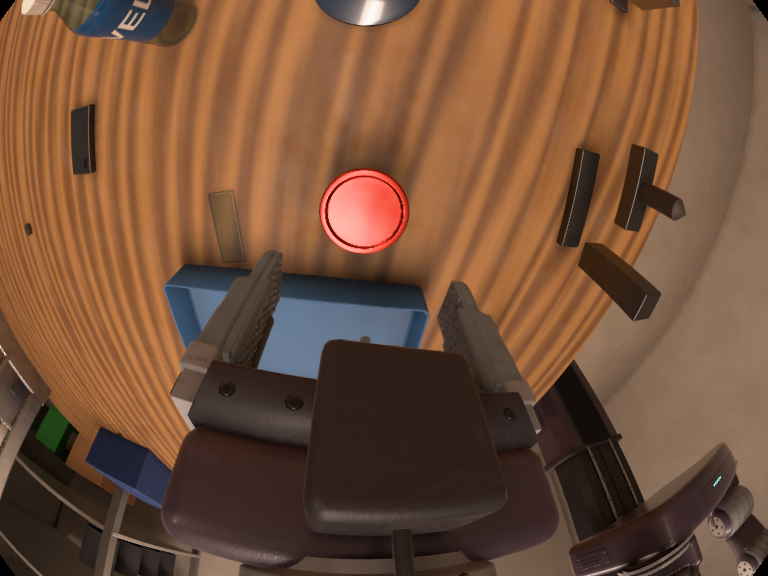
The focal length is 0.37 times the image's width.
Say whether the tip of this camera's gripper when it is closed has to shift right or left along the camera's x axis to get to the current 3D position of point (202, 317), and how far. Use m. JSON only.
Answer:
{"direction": "left", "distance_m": 0.240}

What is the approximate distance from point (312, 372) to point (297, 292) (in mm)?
175

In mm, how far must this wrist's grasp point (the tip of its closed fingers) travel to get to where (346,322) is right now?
198

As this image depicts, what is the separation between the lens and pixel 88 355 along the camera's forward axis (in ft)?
1.26

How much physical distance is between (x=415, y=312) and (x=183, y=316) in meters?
0.30

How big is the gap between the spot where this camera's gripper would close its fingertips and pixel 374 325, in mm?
201

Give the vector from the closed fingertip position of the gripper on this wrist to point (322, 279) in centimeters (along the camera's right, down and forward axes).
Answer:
(-5.6, -0.9, 14.3)

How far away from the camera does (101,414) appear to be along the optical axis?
557 millimetres

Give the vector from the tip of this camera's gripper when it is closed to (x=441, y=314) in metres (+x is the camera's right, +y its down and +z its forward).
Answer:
(0.045, 0.016, 0.006)

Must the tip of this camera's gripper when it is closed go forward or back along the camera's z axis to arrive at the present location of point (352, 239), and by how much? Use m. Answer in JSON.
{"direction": "forward", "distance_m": 0.079}

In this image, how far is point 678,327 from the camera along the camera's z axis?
1.56m

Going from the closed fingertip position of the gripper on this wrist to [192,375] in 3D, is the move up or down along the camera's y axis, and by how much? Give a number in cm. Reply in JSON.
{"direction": "down", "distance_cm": 2.7}

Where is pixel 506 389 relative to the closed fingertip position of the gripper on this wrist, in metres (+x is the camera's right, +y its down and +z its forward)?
(0.056, 0.038, -0.065)

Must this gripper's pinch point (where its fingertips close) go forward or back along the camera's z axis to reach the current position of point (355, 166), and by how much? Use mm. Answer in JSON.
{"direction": "forward", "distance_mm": 89}

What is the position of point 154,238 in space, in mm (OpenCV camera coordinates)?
(-285, -62, 265)

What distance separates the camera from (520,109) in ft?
0.71

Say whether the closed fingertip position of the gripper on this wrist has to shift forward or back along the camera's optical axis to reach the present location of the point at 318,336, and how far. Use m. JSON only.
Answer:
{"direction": "forward", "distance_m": 0.201}

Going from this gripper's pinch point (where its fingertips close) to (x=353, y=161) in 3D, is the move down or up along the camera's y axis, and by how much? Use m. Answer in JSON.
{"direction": "up", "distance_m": 0.118}

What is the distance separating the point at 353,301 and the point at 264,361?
0.20 meters

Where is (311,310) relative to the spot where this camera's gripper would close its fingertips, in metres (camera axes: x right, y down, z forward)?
(-0.078, 0.028, 0.176)
